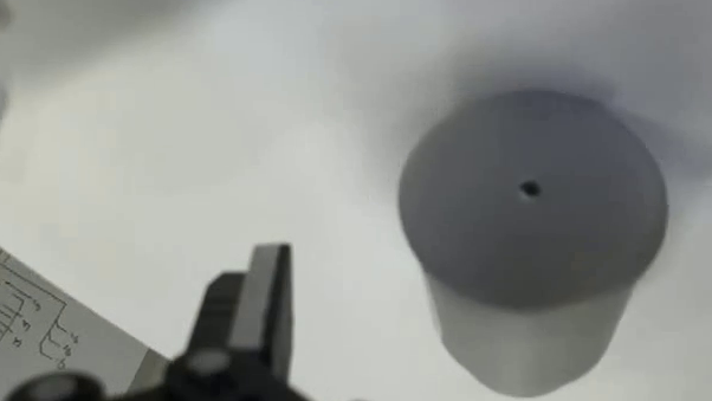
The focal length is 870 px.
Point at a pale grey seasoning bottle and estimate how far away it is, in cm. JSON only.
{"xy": [532, 248], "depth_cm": 14.6}
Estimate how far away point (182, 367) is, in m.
0.114
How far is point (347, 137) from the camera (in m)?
0.192
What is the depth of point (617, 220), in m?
0.146
